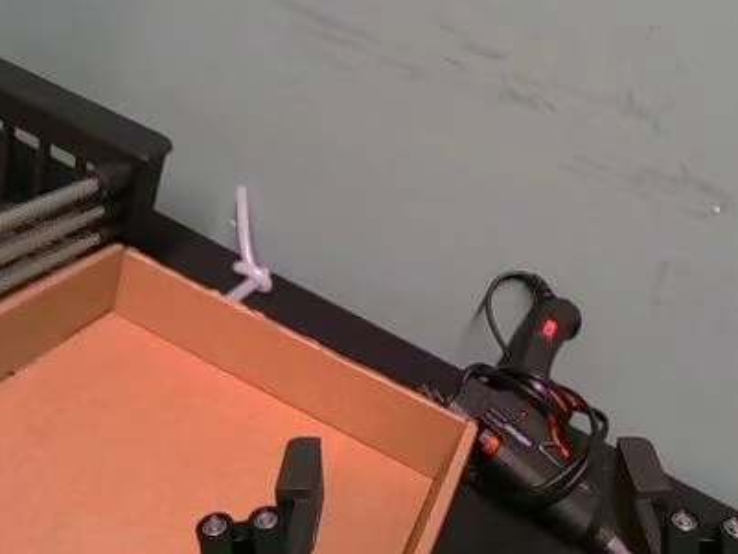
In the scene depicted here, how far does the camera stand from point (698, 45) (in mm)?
335

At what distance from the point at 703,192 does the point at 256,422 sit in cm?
25.4

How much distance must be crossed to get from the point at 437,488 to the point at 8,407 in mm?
185

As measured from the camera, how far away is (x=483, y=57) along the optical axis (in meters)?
0.381

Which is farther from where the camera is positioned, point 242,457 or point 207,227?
point 207,227

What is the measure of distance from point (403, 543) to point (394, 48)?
256 millimetres

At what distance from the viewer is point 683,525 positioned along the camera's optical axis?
15.0 cm

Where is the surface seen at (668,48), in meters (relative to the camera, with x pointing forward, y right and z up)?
(0.342, 0.149, 0.114)

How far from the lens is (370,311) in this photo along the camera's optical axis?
46.9cm

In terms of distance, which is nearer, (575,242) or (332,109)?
(575,242)

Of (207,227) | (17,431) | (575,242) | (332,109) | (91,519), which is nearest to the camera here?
(91,519)

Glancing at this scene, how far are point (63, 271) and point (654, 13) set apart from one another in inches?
12.08

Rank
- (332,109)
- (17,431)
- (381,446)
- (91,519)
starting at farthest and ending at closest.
1. (332,109)
2. (381,446)
3. (17,431)
4. (91,519)

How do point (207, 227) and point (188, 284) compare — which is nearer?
point (188, 284)

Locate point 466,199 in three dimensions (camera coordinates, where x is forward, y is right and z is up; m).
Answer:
(0.414, 0.057, 0.045)

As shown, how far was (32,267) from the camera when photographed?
33.3 cm

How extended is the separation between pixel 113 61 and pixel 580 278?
327 mm

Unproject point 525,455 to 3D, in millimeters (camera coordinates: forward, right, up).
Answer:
(346, 75, -86)

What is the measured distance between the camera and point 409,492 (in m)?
0.347

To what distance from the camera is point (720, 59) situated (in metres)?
0.334

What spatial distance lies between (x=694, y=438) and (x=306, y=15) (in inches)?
13.12

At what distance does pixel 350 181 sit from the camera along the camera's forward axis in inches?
17.33

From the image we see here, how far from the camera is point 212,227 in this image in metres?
0.494
